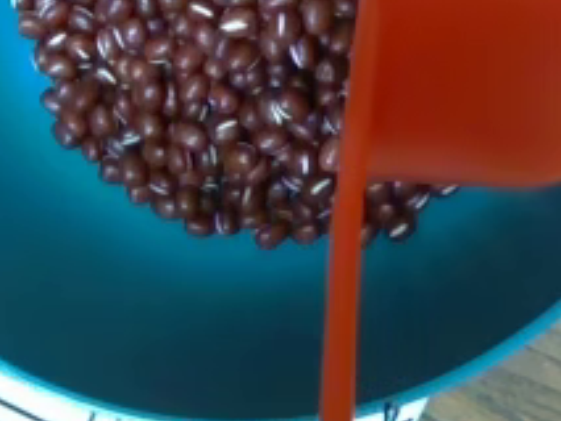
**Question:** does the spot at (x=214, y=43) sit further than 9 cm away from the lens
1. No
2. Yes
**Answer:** 2

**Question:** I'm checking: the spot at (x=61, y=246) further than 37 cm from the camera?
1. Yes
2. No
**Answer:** 2

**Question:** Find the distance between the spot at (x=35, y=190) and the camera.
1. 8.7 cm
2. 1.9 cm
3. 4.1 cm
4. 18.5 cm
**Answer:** 4

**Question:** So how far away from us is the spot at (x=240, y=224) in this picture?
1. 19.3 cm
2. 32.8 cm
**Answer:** 1

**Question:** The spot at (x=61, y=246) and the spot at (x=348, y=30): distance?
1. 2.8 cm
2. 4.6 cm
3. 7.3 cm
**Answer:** 3

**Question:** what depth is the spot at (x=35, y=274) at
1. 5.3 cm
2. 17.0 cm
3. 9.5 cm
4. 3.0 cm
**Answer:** 2

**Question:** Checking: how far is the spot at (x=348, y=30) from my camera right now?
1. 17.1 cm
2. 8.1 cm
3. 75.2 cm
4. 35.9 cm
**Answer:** 1

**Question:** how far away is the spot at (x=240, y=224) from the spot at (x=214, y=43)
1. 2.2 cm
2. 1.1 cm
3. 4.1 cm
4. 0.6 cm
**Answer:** 3

